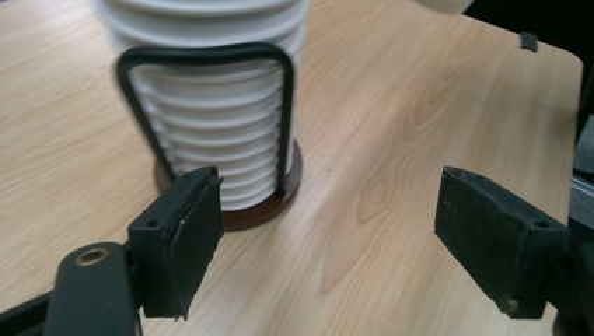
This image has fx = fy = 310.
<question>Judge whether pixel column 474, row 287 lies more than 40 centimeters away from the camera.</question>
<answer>No.</answer>
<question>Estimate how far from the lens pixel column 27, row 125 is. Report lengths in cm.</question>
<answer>~24.1 centimeters.</answer>
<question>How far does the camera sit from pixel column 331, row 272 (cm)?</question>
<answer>~19.1 centimeters.</answer>
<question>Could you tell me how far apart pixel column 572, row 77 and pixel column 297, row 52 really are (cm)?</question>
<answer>~38.6 centimeters.</answer>
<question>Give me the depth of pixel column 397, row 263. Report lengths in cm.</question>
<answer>~19.7 centimeters.</answer>
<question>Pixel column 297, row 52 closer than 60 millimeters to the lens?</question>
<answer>No.</answer>
